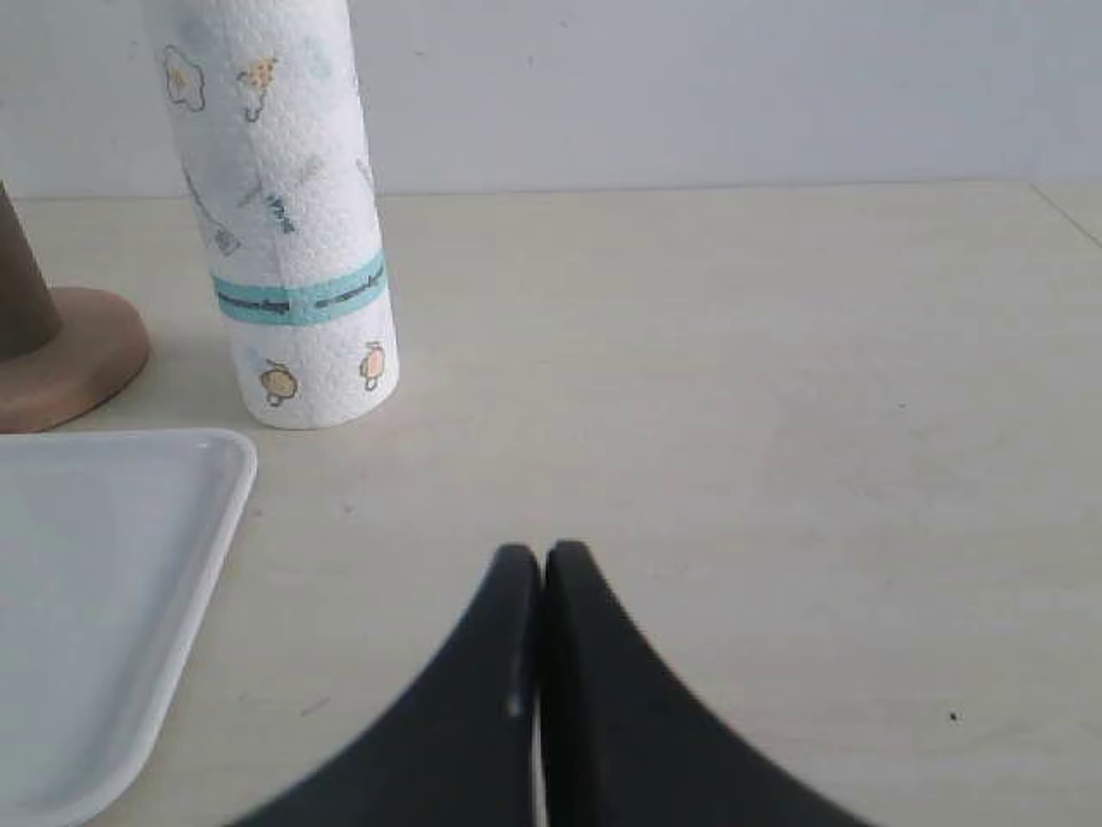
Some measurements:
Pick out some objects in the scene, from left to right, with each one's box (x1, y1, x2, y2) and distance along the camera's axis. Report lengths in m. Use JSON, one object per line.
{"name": "white plastic tray", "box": [0, 429, 257, 827], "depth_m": 0.365}
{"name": "brown round stand", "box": [0, 183, 150, 432], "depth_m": 0.460}
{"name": "paper towel roll", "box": [146, 0, 398, 429], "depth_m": 0.339}

